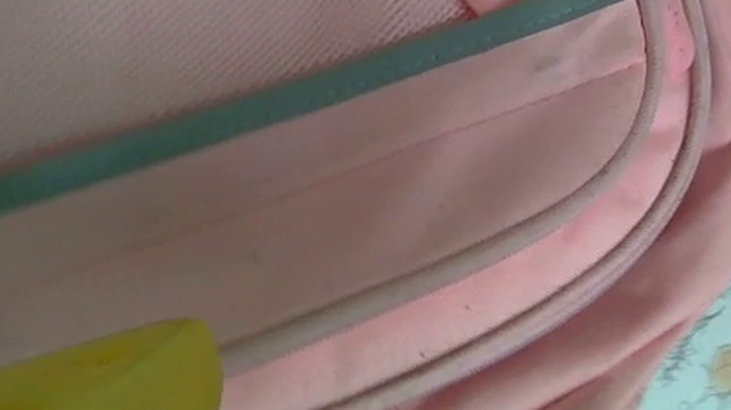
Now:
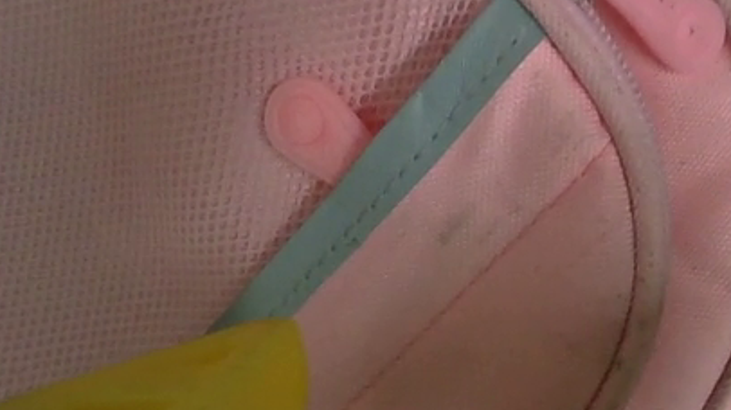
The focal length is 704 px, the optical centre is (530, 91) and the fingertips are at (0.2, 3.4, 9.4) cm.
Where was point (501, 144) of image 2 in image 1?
[593, 33]
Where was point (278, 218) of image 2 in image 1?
[423, 23]
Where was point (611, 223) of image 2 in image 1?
[630, 98]
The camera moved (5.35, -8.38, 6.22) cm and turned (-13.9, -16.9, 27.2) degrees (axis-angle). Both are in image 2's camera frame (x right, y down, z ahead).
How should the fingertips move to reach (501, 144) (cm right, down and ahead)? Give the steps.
In image 1: (593, 33)
Lens distortion: small
With the camera's turn undone = (593, 33) rotated by (13.9, 16.9, -27.2) degrees = (735, -230)
Shift in y = -230 - 144 = -374 px
Pixels from centre = -230 - 91 = -321 px
Depth = (focal length · move down - pixels from centre · move ahead) / shift = (704 · (-8.38) - (-321) · 6.22) / (-374) = (-5899.52 - (-1996.62)) / (-374) = -3902.9 / (-374) = 10.4 cm
Right of the camera = (x - centre x) · depth / focal length = (501 - 530) · 10.4 / 704 = -0.4 cm
Down from the camera = (y - centre y) · depth / focal length = (144 - 91) · 10.4 / 704 = 0.8 cm
Offset = (right, down, depth) - fingertips = (-0.4, 0.8, 10.4) - (0.2, 3.4, 9.4) = (-0.6, -2.6, 1.0) cm
If I closed now, would that point be between the fingertips? no
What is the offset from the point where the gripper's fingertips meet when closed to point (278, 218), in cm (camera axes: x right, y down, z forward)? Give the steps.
In image 1: (423, 23)
Lens distortion: small
With the camera's turn undone = (423, 23) rotated by (13.9, 16.9, -27.2) degrees = (563, -140)
Shift in y = -140 - 218 = -358 px
Pixels from centre = -140 - 91 = -231 px
Depth = (focal length · move down - pixels from centre · move ahead) / shift = (704 · (-8.38) - (-231) · 6.22) / (-358) = (-5899.52 - (-1436.82)) / (-358) = -4462.7 / (-358) = 12.5 cm
Right of the camera = (x - centre x) · depth / focal length = (278 - 530) · 12.5 / 704 = -4.5 cm
Down from the camera = (y - centre y) · depth / focal length = (218 - 91) · 12.5 / 704 = 2.3 cm
Offset = (right, down, depth) - fingertips = (-4.5, 2.3, 12.5) - (0.2, 3.4, 9.4) = (-4.7, -1.1, 3.1) cm
If I closed now, would that point be between the fingertips? no
